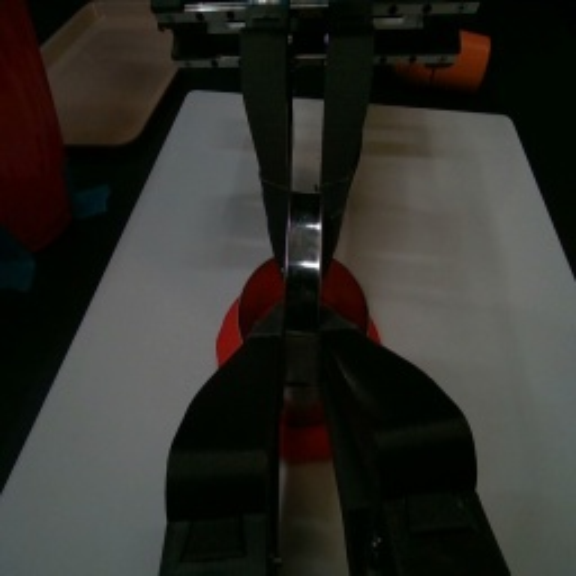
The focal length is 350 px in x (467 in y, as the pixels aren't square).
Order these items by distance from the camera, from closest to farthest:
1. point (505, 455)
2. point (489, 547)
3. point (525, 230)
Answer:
point (489, 547)
point (505, 455)
point (525, 230)

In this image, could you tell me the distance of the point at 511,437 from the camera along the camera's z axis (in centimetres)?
14.2

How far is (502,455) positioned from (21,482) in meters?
0.19

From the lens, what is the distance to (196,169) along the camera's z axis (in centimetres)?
21.9

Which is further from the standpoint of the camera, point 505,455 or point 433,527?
point 505,455

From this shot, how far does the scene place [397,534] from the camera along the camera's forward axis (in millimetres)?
67

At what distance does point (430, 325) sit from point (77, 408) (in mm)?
163

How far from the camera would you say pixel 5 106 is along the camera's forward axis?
16.7cm

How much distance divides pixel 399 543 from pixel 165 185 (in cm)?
19.5

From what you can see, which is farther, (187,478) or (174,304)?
(174,304)

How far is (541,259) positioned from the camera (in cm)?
18.2

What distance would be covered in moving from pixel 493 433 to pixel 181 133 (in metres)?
0.22

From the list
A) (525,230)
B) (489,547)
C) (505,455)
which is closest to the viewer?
(489,547)

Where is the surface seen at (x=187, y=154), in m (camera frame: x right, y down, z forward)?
(-0.065, -0.065, 0.226)

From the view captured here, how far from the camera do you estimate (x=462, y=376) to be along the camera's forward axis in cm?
15.6

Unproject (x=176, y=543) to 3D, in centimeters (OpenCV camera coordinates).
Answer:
(-2.2, 3.7, 6.8)

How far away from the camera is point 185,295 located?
177mm

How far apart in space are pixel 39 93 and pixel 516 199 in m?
0.27

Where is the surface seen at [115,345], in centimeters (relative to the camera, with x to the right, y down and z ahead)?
(-8.1, 2.0, 16.5)

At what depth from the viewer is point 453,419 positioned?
0.246 feet

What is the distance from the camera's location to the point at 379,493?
71 mm

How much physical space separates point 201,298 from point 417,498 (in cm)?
12.9
